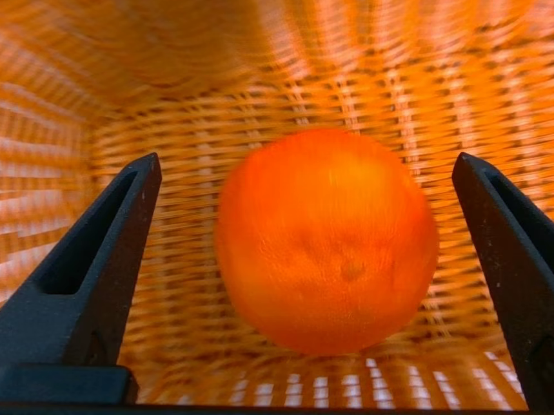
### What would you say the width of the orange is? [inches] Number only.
2.8

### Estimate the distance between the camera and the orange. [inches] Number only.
4.9

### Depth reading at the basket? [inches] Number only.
6.8

